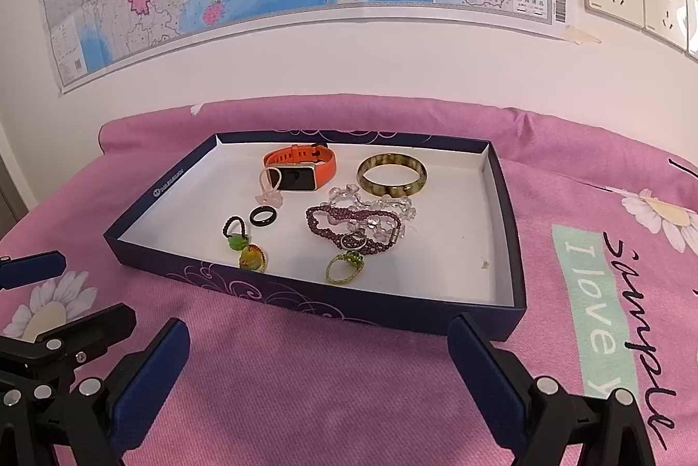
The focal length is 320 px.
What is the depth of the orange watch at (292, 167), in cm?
28.2
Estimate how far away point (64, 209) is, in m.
0.338
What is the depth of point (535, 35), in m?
0.231
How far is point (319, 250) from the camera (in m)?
0.220
